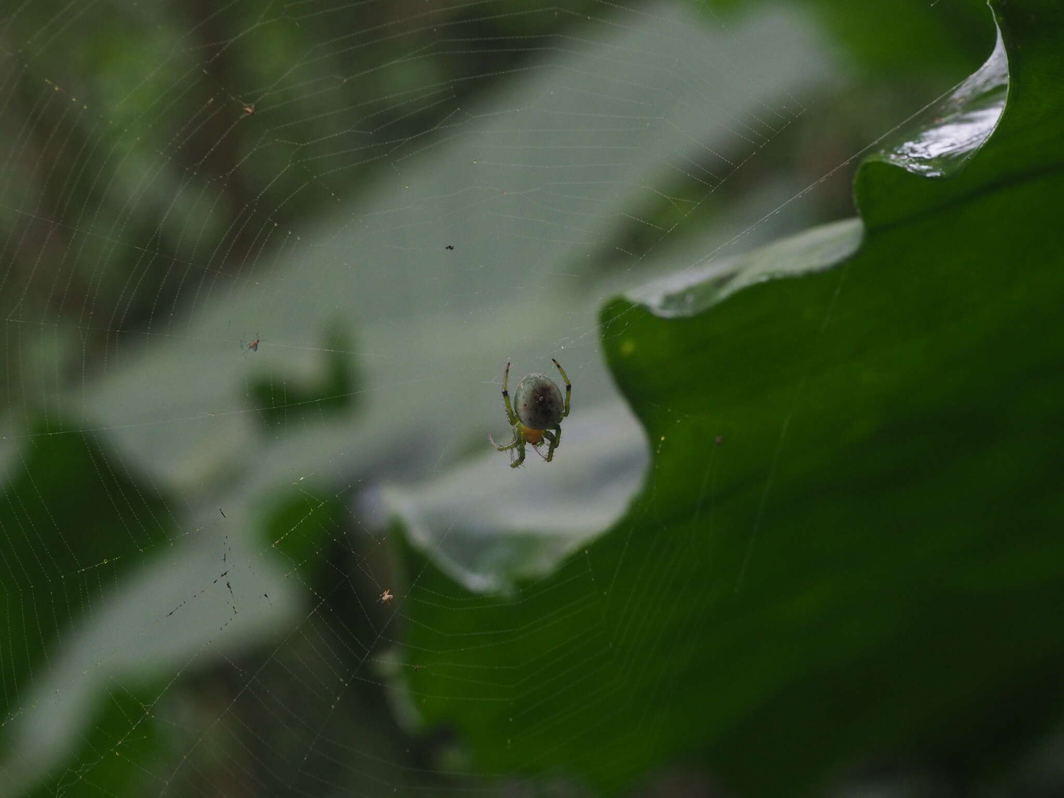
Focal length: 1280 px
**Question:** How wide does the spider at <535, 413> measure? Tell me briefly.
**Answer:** Probably around 0.7 centimeters.

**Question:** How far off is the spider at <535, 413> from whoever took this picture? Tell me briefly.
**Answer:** Roughly 15.4 centimeters from the viewpoint.

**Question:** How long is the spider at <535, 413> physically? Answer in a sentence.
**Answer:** I'd put the spider at <535, 413> at 1.4 centimeters.

